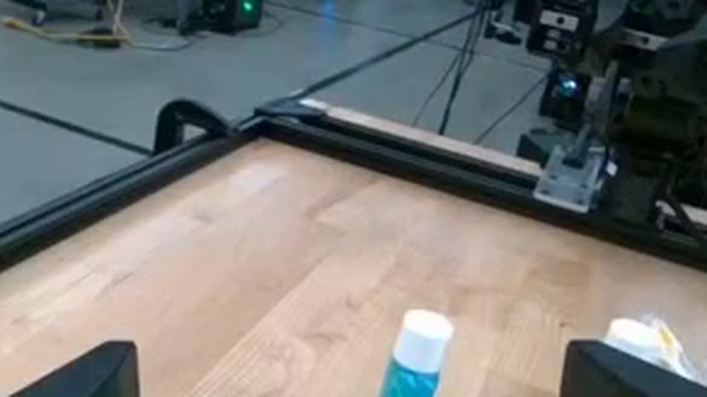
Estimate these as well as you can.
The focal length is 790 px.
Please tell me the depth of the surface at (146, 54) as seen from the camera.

Maybe 164.6 in.

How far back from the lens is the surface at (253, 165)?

Its depth is about 29.1 in.

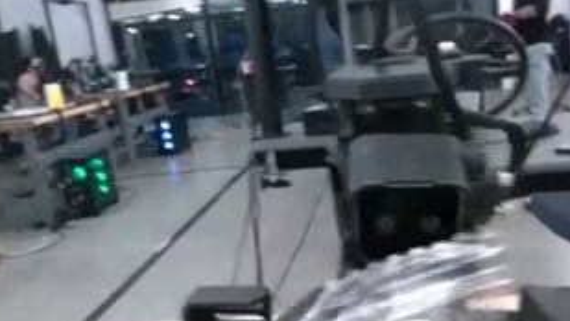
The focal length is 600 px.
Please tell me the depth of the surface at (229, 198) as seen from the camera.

Maybe 187.9 in.

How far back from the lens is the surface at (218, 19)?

Its depth is about 218.6 in.

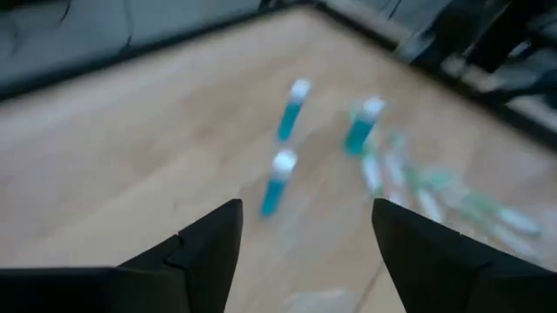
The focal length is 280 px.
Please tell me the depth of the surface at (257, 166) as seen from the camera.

Maybe 15.6 in.

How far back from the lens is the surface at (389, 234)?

Its depth is about 3.7 in.

